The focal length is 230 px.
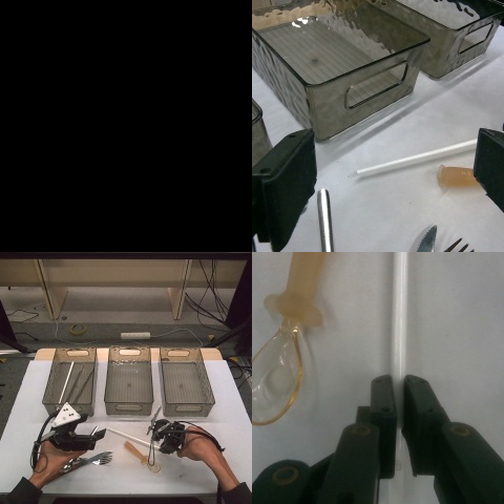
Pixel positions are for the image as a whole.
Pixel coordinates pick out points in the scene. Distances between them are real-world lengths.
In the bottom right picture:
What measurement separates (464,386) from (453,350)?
2.0 cm

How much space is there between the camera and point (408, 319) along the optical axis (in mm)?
114

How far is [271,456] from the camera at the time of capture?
0.405 feet

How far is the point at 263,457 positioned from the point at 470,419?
4.50 inches

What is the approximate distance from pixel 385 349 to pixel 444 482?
68mm

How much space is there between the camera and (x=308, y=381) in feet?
0.385

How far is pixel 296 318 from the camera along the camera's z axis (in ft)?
0.335

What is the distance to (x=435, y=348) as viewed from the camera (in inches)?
4.58

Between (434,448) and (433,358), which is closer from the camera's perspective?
(434,448)

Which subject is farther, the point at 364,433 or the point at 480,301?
the point at 480,301

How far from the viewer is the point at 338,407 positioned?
0.120 metres

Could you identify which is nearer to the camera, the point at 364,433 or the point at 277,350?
the point at 364,433

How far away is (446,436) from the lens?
0.211 feet

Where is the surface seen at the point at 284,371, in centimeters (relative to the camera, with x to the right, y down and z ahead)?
(-4.8, -0.3, 11.6)

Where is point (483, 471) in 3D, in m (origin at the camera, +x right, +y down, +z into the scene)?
(0.024, 0.021, 0.051)

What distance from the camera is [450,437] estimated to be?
0.064 m

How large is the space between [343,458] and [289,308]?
0.247 ft
